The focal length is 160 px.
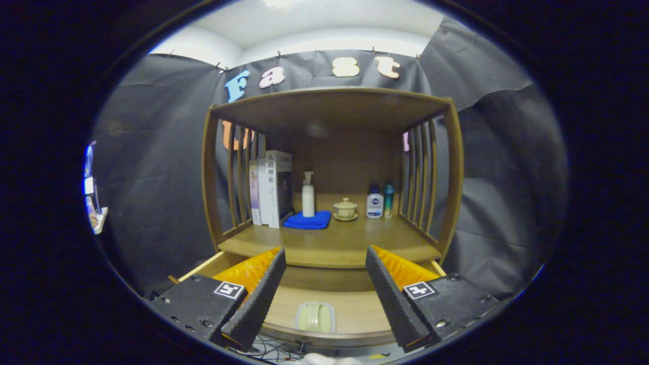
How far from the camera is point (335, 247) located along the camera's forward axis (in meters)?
0.353

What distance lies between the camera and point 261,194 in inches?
18.36

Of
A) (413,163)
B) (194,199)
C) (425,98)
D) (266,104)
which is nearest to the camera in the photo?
(425,98)

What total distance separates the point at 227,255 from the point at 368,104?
0.524 m

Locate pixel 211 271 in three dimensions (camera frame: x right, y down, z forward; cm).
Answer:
(-26.9, 22.6, 24.0)

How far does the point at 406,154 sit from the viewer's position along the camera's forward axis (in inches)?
21.08

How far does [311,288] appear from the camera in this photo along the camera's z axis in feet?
1.044

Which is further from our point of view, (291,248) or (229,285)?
(291,248)

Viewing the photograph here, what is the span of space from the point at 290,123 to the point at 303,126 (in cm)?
5.6

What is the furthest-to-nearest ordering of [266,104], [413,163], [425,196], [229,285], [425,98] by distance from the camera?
1. [413,163]
2. [425,196]
3. [266,104]
4. [425,98]
5. [229,285]

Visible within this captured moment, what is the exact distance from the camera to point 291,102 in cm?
29.8

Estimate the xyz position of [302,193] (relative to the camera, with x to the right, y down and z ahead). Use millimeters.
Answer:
(-94, 35, 579)

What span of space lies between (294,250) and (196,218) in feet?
3.791

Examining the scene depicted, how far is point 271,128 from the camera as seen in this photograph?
493 mm

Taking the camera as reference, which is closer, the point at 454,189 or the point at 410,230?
the point at 454,189

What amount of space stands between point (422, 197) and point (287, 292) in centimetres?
44.4

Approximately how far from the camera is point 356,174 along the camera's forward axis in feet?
1.947

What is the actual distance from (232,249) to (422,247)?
1.466 ft

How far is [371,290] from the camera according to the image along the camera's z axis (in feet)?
0.993

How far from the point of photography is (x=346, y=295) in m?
0.293

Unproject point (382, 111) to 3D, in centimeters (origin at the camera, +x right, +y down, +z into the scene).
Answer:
(12.7, -20.1, 33.8)

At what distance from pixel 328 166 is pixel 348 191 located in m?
0.131

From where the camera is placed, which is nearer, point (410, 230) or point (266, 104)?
point (266, 104)
